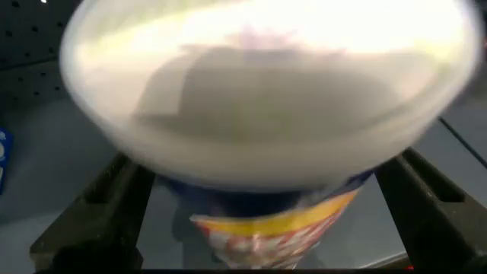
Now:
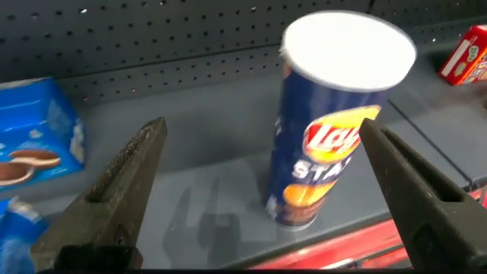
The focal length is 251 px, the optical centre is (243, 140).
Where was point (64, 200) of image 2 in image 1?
out of view
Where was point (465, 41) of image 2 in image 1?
out of view
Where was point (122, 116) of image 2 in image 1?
[63, 119]
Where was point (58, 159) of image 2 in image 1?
out of view
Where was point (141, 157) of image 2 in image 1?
on the gripper
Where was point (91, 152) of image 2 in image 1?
[15, 170]
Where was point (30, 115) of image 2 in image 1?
out of view
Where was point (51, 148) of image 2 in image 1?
out of view
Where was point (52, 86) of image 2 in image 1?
out of view
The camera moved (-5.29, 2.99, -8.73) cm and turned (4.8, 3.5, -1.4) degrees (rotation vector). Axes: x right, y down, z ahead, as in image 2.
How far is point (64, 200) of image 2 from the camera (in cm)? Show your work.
Match in image 1: out of view, so can't triangulate
Depth by eye ≈ 28.1 cm
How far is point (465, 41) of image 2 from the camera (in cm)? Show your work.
Match in image 1: out of view, so can't triangulate
Depth by eye ≈ 42.2 cm
